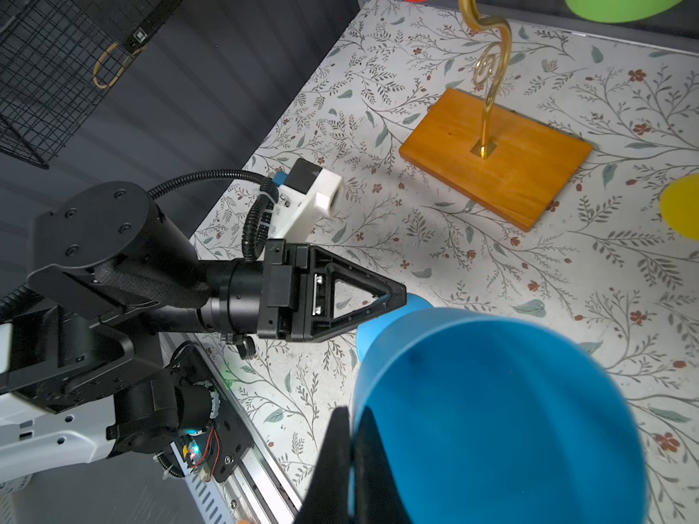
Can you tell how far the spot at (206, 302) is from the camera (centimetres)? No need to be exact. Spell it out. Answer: twenty-two centimetres
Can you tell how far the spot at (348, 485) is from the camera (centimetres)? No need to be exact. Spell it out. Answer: seven centimetres
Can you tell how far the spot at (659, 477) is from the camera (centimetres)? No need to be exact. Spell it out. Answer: twenty-seven centimetres
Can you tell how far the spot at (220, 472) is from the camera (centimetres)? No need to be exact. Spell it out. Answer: forty-two centimetres
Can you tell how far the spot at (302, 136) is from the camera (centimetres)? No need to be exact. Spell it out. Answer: fifty-six centimetres
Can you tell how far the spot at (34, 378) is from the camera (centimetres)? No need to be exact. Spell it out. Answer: nineteen centimetres
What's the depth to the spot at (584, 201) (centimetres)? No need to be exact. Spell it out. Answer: thirty-five centimetres
